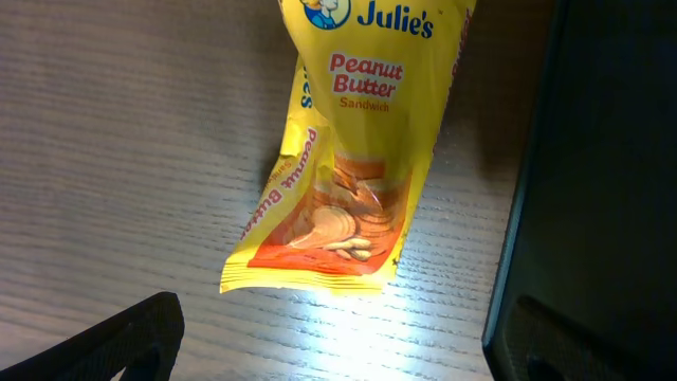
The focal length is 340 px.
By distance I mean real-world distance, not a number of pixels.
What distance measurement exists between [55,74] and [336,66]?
0.375 feet

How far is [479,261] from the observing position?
13.7 cm

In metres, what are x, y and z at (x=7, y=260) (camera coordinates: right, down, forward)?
(-0.154, 0.032, 0.158)

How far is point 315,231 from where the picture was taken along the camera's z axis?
0.10m

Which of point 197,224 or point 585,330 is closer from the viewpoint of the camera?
point 585,330

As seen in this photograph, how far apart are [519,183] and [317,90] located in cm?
8.2

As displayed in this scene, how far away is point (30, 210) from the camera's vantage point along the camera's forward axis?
148 mm

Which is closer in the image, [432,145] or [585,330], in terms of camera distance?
[585,330]

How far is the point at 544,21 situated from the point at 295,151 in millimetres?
92

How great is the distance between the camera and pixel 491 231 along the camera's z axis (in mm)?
133

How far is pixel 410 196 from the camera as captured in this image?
113mm

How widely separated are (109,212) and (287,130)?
0.09 m

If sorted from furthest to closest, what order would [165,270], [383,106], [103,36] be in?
[165,270]
[103,36]
[383,106]

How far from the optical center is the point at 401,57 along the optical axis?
97mm

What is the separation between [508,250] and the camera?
0.13m

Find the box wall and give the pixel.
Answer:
[603, 191]

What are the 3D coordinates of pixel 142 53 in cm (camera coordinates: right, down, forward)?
(-7.3, -5.0, 12.4)

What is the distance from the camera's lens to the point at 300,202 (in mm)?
111
